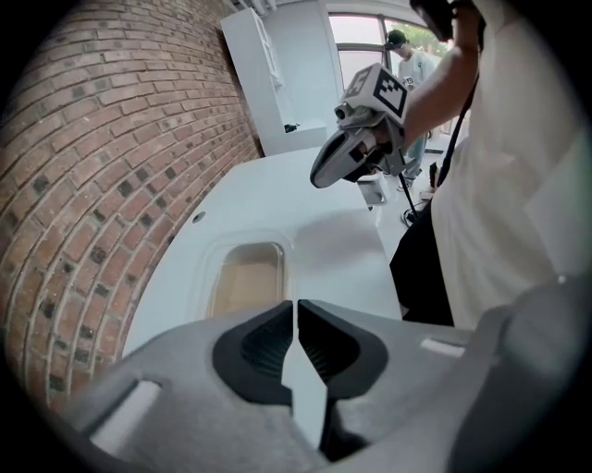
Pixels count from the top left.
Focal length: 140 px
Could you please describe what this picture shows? A fisheye view over a gripper's dark jaws shows a white table with a clear container on it beside a brick wall, with a person holding another gripper device on the right and someone in a cap in the background.
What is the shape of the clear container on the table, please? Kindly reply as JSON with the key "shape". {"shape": "rectangular with rounded corners"}
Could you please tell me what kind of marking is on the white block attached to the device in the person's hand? Black-and-white square marker patterns
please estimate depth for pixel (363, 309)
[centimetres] Measured from the camera, pixel (363, 309) is 17.5 centimeters away.
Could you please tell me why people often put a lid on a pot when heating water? A lid keeps heat and steam in, so the water boils sooner.
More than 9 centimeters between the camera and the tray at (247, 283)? Yes
